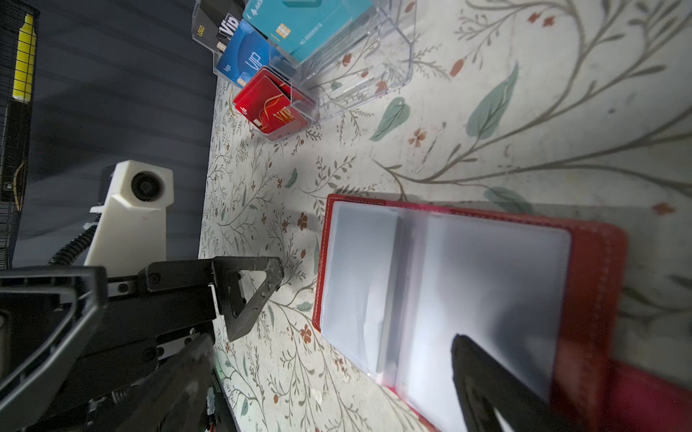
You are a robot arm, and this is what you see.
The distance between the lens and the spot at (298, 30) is 18 cm.
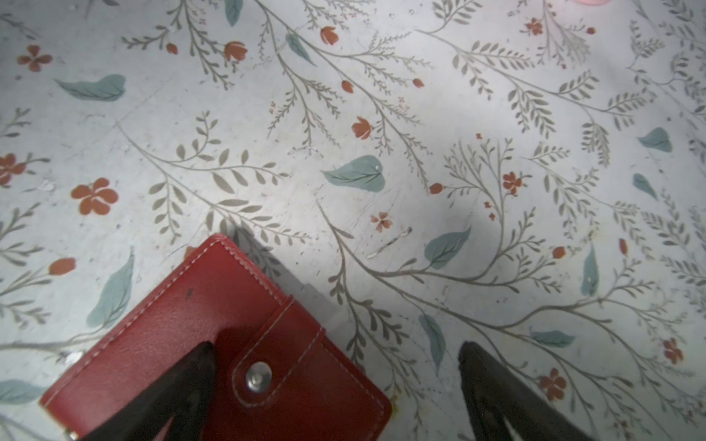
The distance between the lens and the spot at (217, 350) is 10 cm.
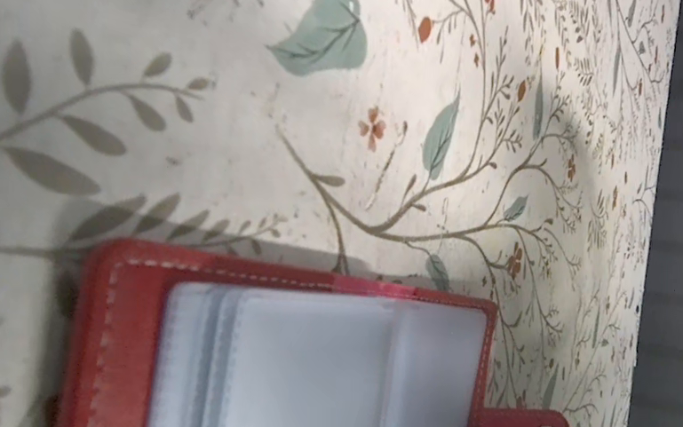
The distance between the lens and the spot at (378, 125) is 16 cm.
